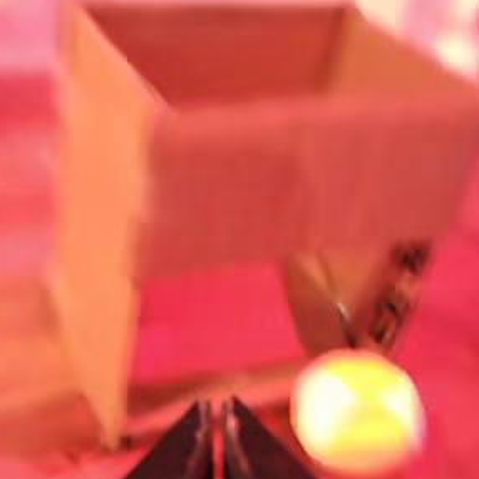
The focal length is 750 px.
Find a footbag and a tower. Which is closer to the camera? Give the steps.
Footbag: at (360, 416), depth: about 34.0 cm
Tower: at (265, 183), depth: about 28.1 cm
Comparison: 28.1 < 34.0
Answer: tower
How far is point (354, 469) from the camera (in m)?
0.36
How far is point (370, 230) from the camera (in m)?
0.32
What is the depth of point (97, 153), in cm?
30.8
